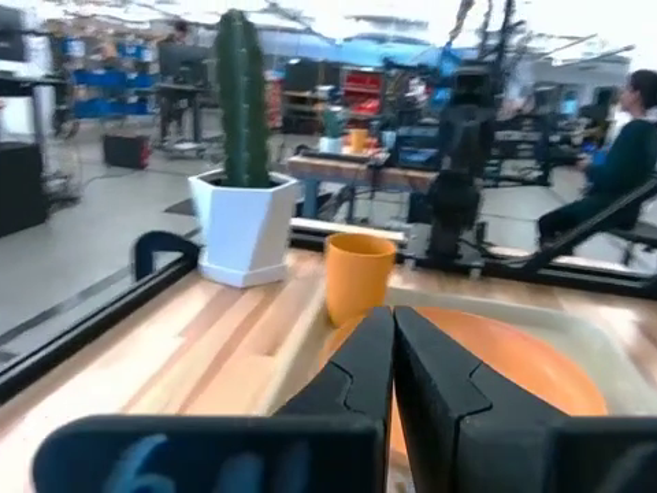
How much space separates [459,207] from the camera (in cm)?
69.2

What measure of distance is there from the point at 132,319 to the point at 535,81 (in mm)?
4121

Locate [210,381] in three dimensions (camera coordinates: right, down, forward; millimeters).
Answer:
(-110, 126, 420)

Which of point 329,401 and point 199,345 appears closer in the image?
point 329,401

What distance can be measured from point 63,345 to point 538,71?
421.8cm

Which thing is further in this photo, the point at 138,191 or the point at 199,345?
the point at 138,191

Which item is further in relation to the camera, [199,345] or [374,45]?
[374,45]

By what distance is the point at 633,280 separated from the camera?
704 mm

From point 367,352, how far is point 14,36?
4.715 metres

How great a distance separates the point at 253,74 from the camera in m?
0.568

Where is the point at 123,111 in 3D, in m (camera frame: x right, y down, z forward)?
(-2.247, -1.484, 5.012)

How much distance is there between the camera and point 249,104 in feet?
1.880

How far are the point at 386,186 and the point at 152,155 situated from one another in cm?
426.5

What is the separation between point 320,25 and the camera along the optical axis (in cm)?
417.9

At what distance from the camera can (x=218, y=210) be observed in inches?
22.83

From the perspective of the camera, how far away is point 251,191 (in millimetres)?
567

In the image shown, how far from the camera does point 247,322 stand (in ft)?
1.743
